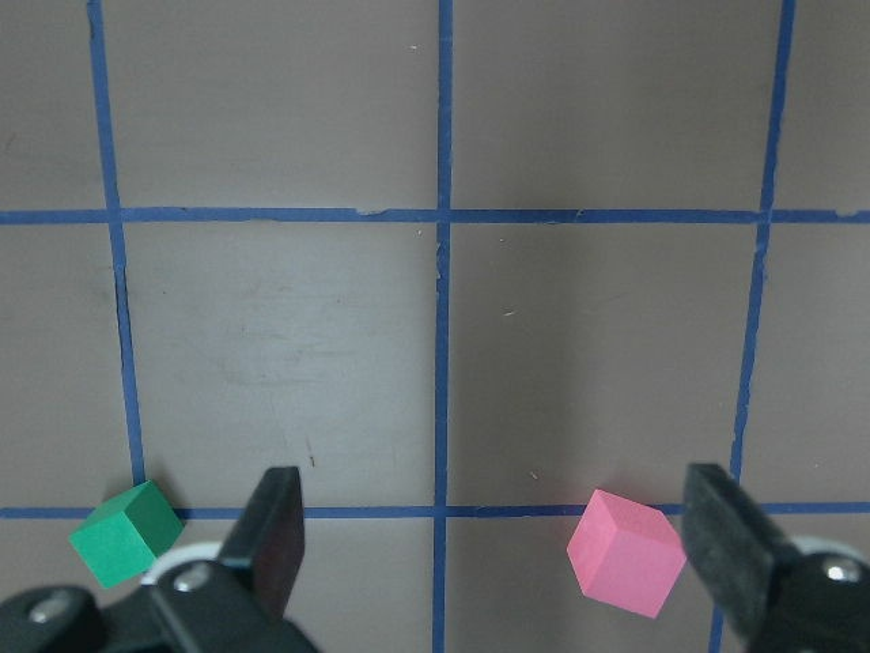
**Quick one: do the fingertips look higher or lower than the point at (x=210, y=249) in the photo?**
lower

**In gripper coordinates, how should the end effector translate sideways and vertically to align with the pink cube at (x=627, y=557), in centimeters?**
right by 11.2, down by 18.6

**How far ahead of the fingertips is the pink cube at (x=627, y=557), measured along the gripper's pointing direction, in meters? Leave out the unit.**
0.266

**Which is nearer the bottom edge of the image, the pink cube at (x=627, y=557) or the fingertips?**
the pink cube at (x=627, y=557)

